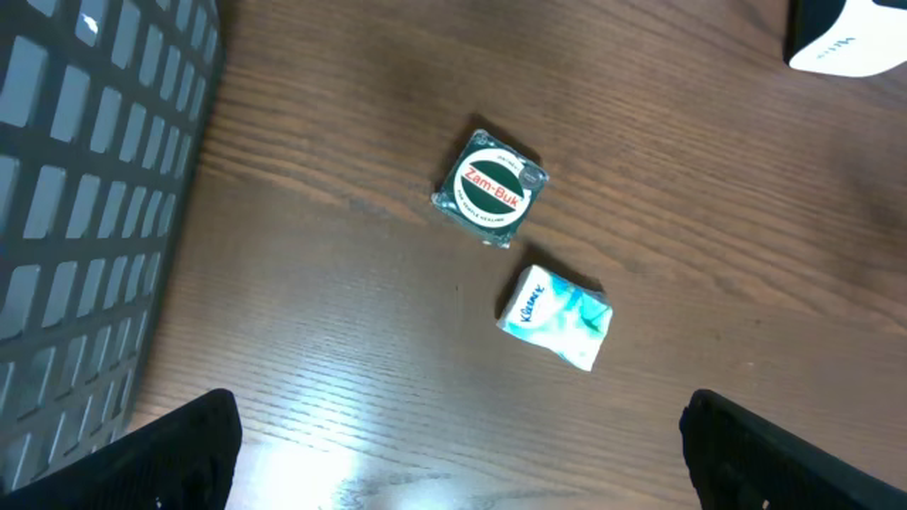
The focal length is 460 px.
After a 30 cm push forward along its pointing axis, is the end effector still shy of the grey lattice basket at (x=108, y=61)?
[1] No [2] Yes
1
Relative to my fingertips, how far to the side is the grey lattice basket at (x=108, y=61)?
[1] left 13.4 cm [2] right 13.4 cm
1
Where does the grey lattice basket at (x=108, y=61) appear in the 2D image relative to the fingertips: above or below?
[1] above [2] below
1
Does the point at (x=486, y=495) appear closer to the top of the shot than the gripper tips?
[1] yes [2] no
2
